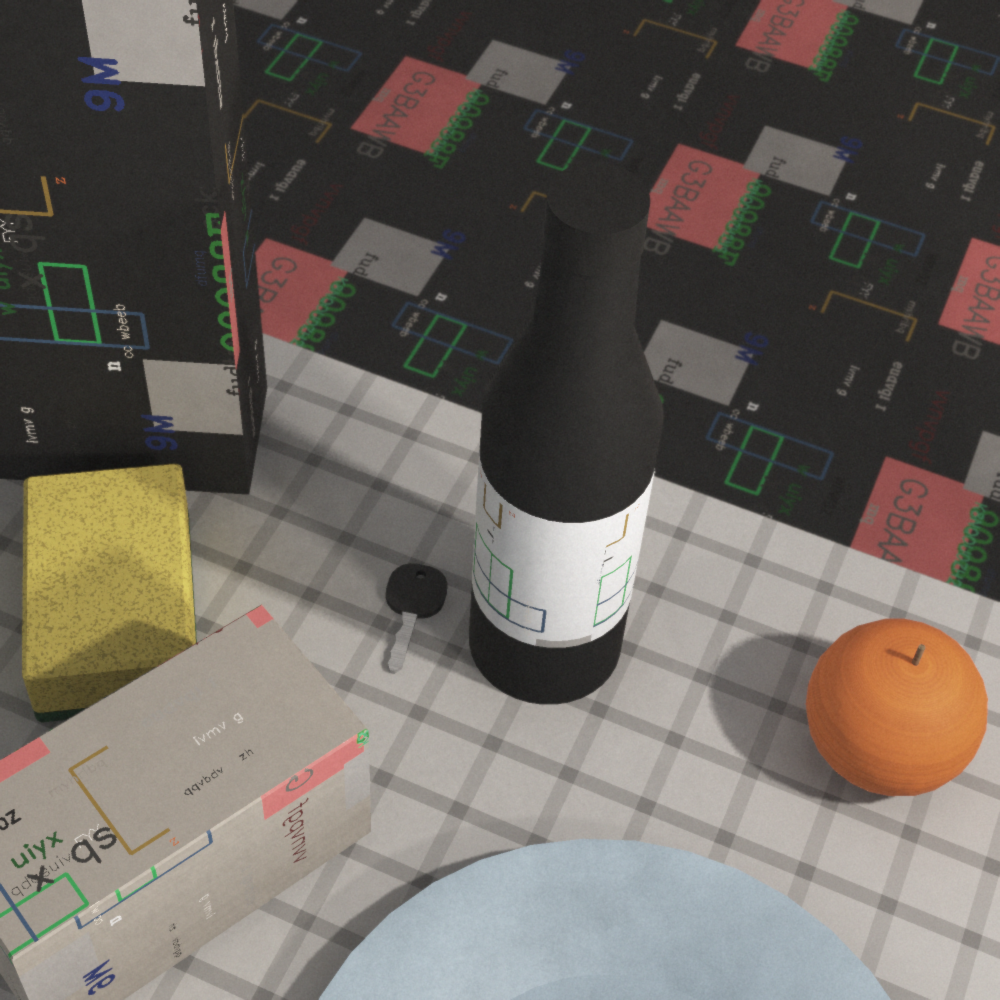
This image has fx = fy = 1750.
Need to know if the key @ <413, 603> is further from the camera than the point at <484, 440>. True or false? True
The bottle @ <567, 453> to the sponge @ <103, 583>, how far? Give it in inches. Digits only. 8
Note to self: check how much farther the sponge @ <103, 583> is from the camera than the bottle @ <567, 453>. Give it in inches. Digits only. 4
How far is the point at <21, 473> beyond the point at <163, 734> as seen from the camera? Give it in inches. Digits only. 6
